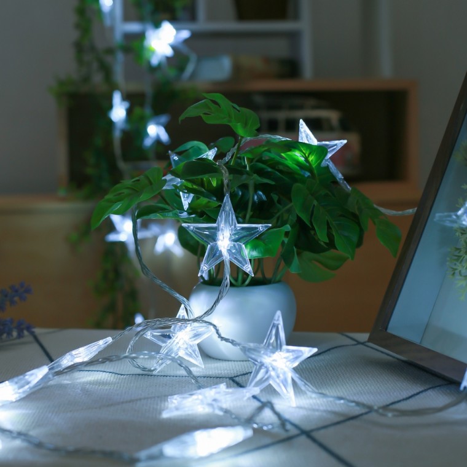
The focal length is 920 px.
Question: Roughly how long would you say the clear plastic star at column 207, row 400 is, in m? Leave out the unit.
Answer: 0.063

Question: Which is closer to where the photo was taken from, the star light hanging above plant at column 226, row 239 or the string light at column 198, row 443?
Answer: string light

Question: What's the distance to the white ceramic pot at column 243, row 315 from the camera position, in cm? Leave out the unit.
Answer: 67.7

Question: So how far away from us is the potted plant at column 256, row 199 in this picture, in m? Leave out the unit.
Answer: 0.696

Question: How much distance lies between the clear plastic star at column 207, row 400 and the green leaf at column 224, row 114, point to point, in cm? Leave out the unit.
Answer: 21.4

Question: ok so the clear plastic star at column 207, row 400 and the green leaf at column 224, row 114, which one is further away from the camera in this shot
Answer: green leaf

